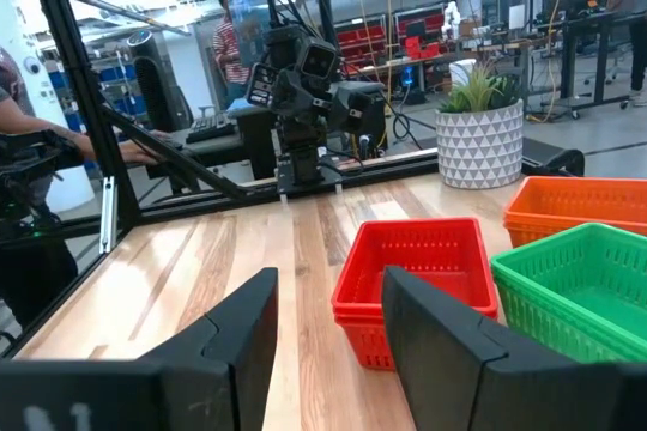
### find the forward offset of the green basket at 584,281 from the fingertips along the tool axis
Measure in centimetres. Tell me briefly.
The green basket at 584,281 is 21.4 cm ahead.

### How far above or below the gripper's pointing line does the green basket at 584,281 sit in the in-hand camera in centimetres? Tell me briefly.
Approximately 12.4 cm down.

### Checking alignment with the green basket at 584,281: does the arm go left or right? Tell me briefly.
From what I can see, right.

